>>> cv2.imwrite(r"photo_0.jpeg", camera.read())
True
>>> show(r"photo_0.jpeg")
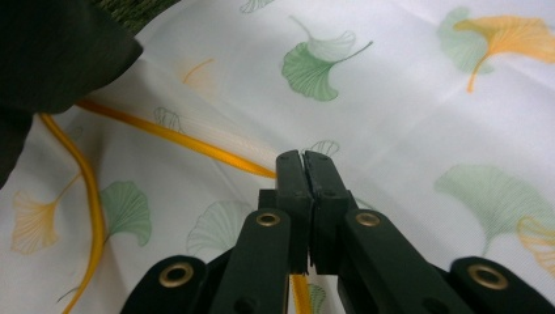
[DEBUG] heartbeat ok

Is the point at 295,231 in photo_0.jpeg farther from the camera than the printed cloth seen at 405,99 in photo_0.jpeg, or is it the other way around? printed cloth seen at 405,99 in photo_0.jpeg
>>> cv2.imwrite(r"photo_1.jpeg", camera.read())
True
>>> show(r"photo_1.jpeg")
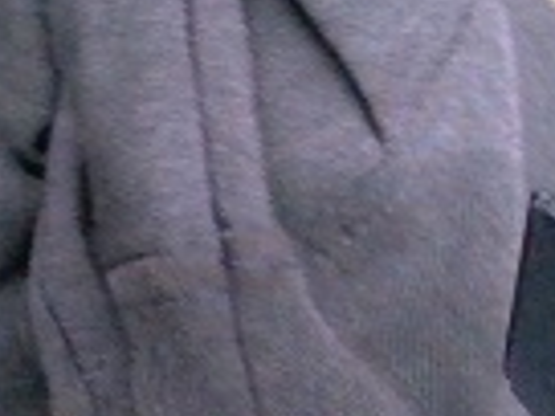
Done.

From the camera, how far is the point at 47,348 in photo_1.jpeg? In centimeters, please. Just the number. 11.7
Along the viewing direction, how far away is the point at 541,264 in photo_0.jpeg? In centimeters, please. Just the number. 12.1
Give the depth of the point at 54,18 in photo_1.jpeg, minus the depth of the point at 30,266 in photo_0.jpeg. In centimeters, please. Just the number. -5.6
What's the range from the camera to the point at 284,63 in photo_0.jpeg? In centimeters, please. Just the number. 19.8
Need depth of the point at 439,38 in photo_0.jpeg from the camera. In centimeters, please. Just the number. 17.9
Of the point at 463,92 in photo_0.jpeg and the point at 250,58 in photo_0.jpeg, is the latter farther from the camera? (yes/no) yes
